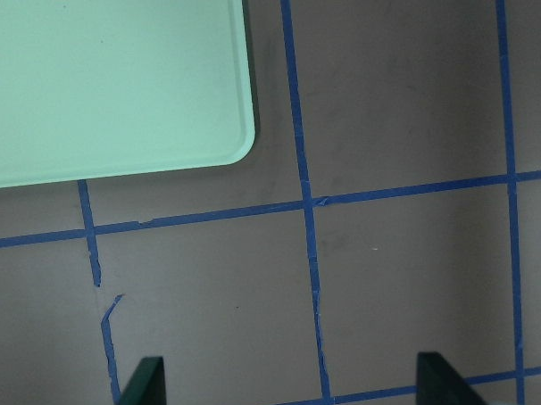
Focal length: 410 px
1. Advance the TCP 10 centimeters along its approach direction: would it remain short of the rectangular mint-green tray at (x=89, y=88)? Yes or no?
yes
2. How far should you strafe to line up with the rectangular mint-green tray? Roughly is fine.
left 19 centimeters
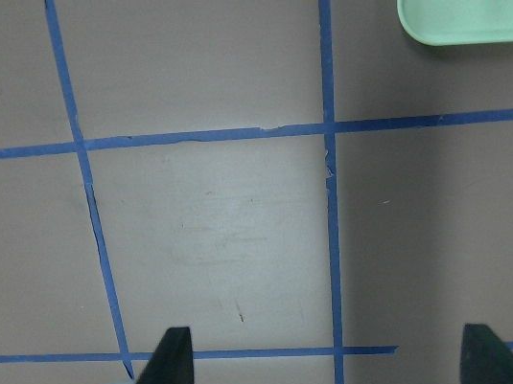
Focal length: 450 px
3. Advance the TCP 10 centimeters along its approach direction: would it remain short of the rectangular mint-green tray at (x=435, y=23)? Yes or no?
yes
4. How far should you strafe to line up with the rectangular mint-green tray? Roughly is fine.
right 10 centimeters
